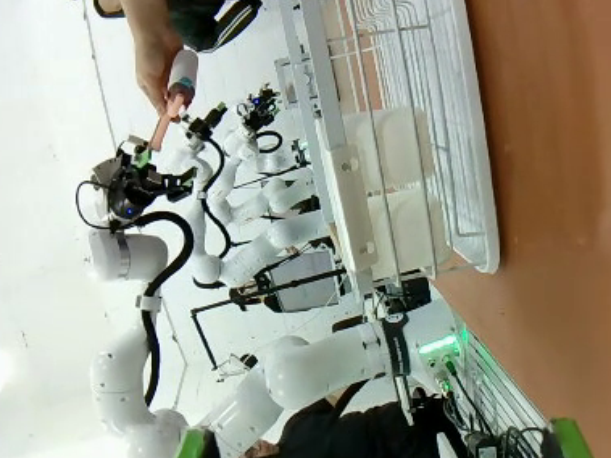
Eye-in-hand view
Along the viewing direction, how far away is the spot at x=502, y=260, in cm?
55.6 centimeters
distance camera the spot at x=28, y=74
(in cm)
372.5 centimeters
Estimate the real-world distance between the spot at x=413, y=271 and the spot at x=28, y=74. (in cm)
397.4 centimeters
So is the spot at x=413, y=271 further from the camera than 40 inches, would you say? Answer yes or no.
no
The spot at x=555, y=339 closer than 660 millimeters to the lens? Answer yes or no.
yes
